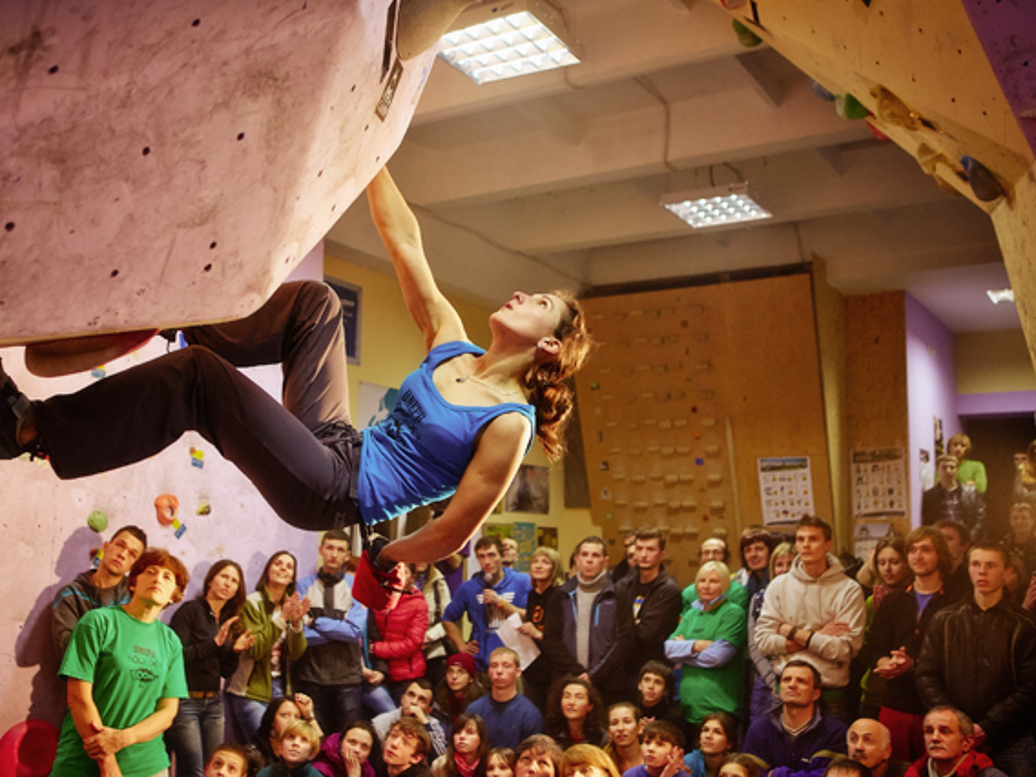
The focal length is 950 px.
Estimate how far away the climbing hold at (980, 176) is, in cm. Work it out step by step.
Opposite edges: (962, 156), (995, 200)
Physical size ~ 14.8 cm
Size in pixels = sqrt((995 - 962)**2 + (200 - 156)**2) = 55 px
Distance from the camera = focal length * physical size / size in pixels = 950 * 14.8 / 55 = 255.6 cm
